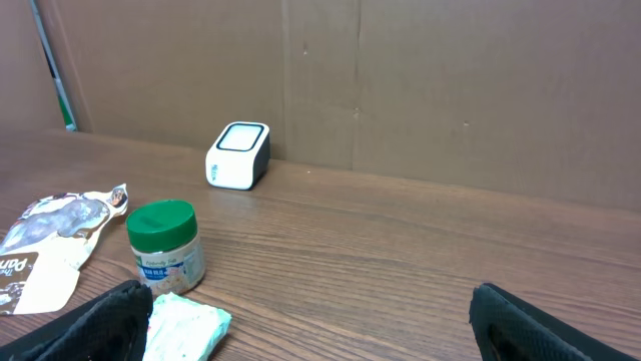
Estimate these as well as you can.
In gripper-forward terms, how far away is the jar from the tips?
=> Approx. 19.9 cm
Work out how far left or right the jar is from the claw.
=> 15.5 cm to the left
